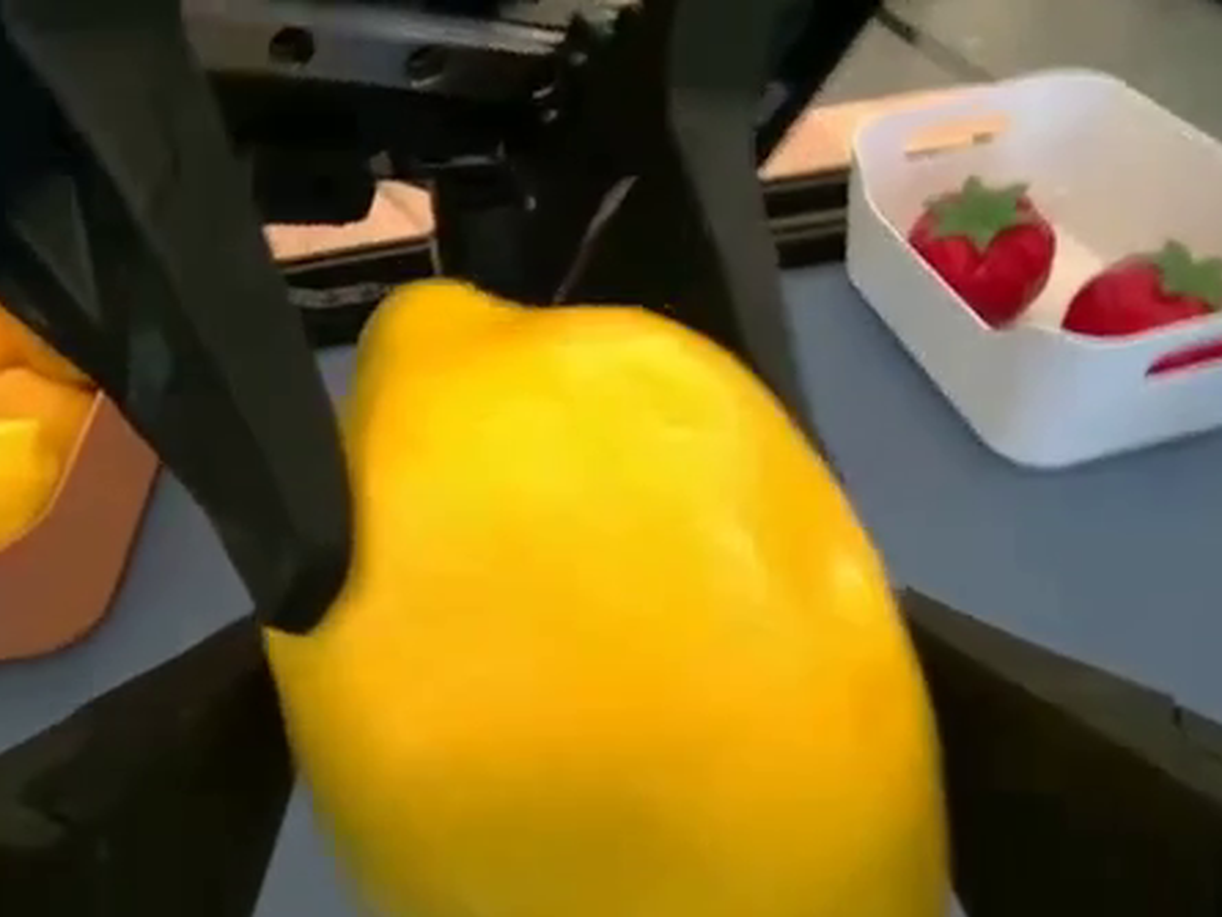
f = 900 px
> How wide is the red strawberry at (978, 234) from the gripper's point of view, in mm?
Close to 62 millimeters.
> depth of the red strawberry at (978, 234)
In mm, please.
It's 408 millimeters away.
